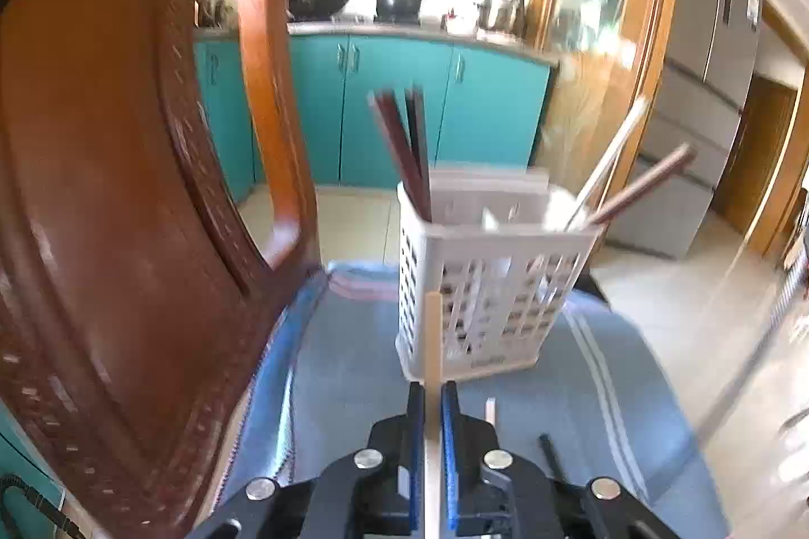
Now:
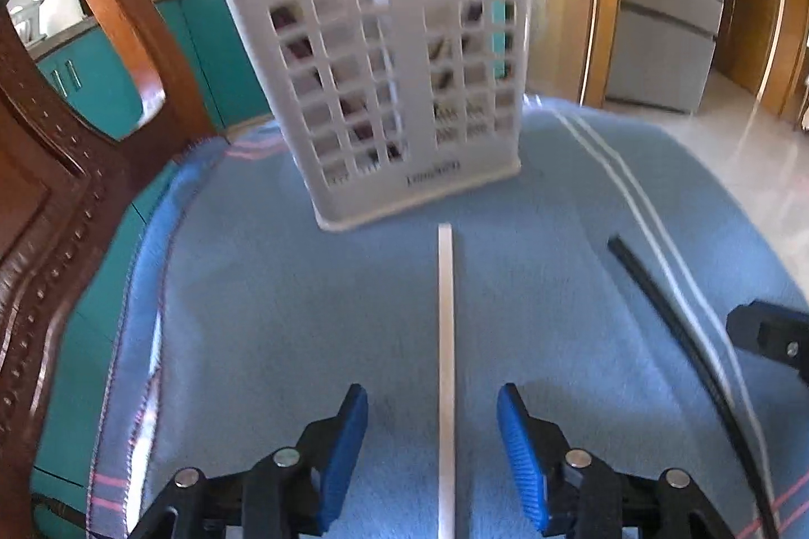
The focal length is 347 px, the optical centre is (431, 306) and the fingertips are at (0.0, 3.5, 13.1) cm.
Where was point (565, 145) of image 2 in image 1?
[568, 345]
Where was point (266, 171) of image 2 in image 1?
[361, 315]
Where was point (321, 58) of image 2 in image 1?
[459, 297]
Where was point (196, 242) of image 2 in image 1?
[313, 365]
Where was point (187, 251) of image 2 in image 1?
[308, 372]
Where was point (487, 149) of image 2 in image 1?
[522, 351]
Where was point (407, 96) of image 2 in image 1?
[493, 323]
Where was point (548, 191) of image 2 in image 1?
[552, 381]
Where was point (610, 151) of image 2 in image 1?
[597, 353]
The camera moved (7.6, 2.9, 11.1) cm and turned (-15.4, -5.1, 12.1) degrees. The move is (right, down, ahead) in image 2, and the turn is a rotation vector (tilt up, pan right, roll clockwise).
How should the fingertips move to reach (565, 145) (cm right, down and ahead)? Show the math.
Match in image 1: (568, 345)
Lens distortion: too large to triangulate
Estimated depth ≈ 21.0 cm
Right of the camera ≈ 9.4 cm
Down from the camera ≈ -11.2 cm
From the fingertips = (right, down, depth) - fingertips = (9.4, -11.2, 21.0) - (0.0, 3.5, 13.1) = (9.4, -14.7, 7.9) cm
Would the fingertips close on that exact spot? no
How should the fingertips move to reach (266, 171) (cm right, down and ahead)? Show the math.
Match in image 1: (361, 315)
Lens distortion: too large to triangulate
Estimated depth ≈ 22.0 cm
Right of the camera ≈ -12.0 cm
Down from the camera ≈ -9.9 cm
From the fingertips = (right, down, depth) - fingertips = (-12.0, -9.9, 22.0) - (0.0, 3.5, 13.1) = (-12.0, -13.4, 8.9) cm
Would the fingertips close on that exact spot? no
